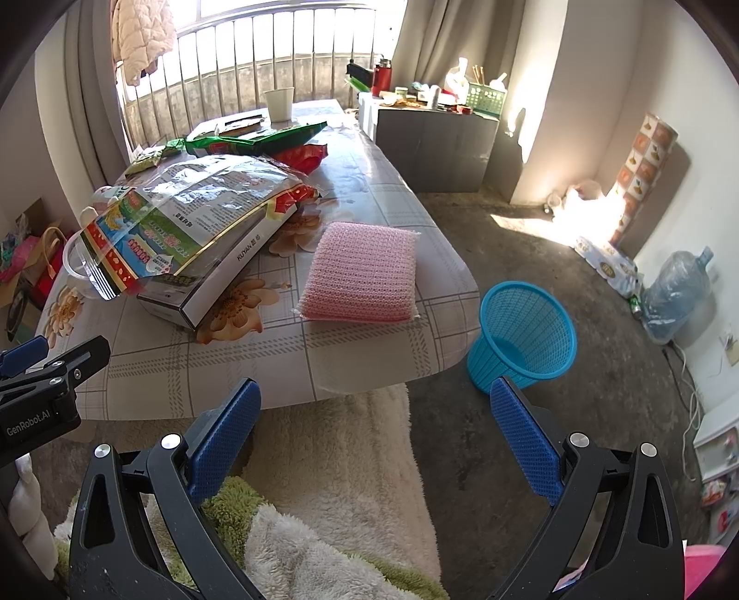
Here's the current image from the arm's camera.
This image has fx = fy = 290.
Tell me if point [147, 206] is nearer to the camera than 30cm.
Yes.
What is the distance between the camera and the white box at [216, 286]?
20.0cm.
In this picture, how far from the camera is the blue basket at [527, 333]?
69.2cm.
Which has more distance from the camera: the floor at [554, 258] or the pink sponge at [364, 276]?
The floor.
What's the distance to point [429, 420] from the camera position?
62.4cm.
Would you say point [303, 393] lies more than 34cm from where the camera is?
No.
